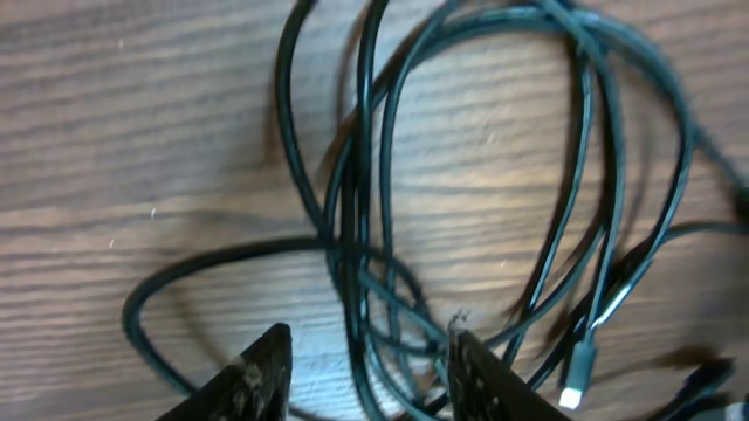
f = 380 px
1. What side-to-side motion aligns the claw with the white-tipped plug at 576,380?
9.5 cm to the right, roughly.
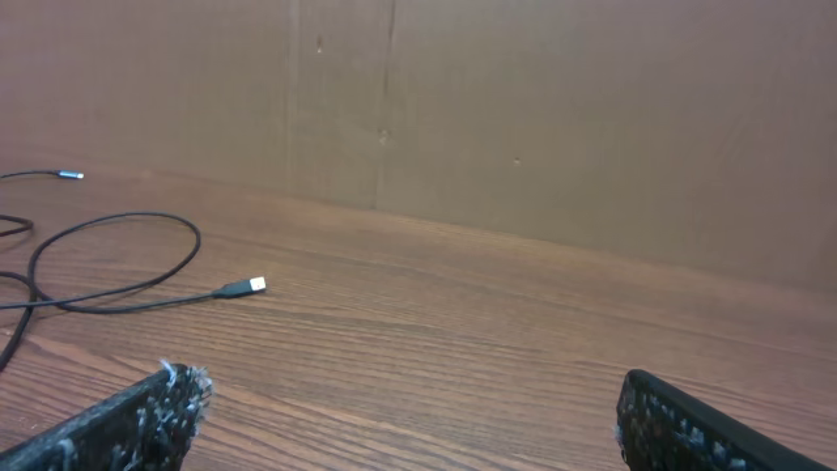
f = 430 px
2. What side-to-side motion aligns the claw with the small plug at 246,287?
17.1 cm to the left, roughly.
